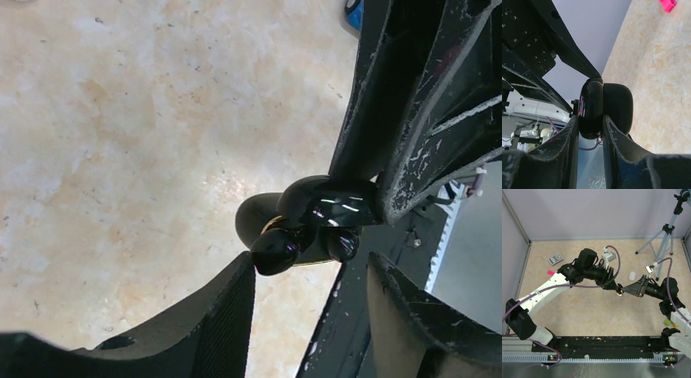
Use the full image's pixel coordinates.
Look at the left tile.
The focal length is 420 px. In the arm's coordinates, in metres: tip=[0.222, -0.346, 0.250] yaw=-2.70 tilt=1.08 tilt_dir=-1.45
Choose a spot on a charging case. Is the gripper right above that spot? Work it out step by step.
Charging case: pixel (325, 215)
Spot straight below the gripper: (293, 263)
Offset right in the picture ≈ 0.003 m
Offset up in the picture ≈ 0.016 m
Picture right, in the arm's axes = (cos(yaw), sin(yaw)) = (cos(-2.70), sin(-2.70)) = (-0.904, -0.427)
Picture up, in the arm's axes = (-sin(yaw), cos(yaw)) = (0.427, -0.904)
Move = offset right × picture right + offset up × picture up = 0.003 × (-0.904, -0.427) + 0.016 × (0.427, -0.904) = (0.004, -0.016) m
New position = tip + move = (0.222, -0.346) + (0.004, -0.016) = (0.226, -0.362) m
Distance to move = √(0.004² + (-0.016)²) = 0.016 m
Lined up (within 0.02 m)? 0.016 < 0.02, so yes
